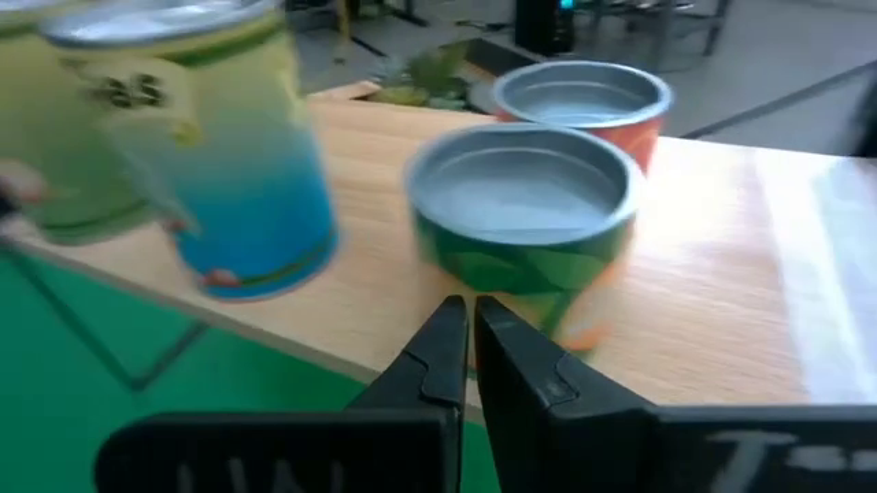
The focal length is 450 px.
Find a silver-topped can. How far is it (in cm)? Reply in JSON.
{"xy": [181, 67], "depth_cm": 12.3}
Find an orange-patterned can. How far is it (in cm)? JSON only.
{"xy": [600, 97], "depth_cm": 19.5}
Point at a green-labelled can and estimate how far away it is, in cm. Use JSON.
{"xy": [69, 185], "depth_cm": 19.7}
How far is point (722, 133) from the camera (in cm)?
223.9
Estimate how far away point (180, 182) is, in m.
0.144
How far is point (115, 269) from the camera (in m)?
0.209
